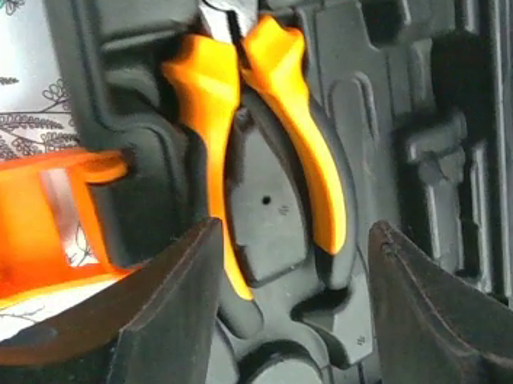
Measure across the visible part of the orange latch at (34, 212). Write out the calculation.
Real span: about 3.5 cm
Edges: (21, 159), (54, 290)
Span in pixels = sqrt((54 - 21)^2 + (290 - 159)^2) = 135 px
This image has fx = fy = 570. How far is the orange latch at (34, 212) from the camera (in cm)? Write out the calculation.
Distance = focal length * real span / span in pixels = 570 * 3.5 / 135 = 14.8 cm
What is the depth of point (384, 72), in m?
0.19
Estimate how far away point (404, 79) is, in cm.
19.7
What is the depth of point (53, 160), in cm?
14.0
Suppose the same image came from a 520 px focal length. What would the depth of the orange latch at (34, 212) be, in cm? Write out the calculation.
Distance = focal length * real span / span in pixels = 520 * 3.5 / 135 = 13.5 cm
